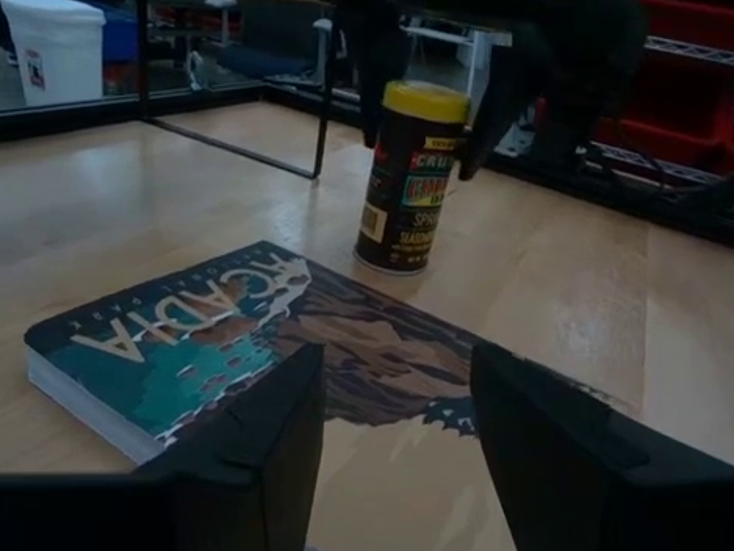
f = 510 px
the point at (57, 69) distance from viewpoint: 241 centimeters
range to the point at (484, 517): 17 centimeters
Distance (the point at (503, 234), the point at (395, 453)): 26 centimeters
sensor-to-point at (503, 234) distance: 41 centimeters
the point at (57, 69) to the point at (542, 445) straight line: 298 centimeters
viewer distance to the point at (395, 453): 19 centimeters
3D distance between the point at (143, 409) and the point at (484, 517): 12 centimeters
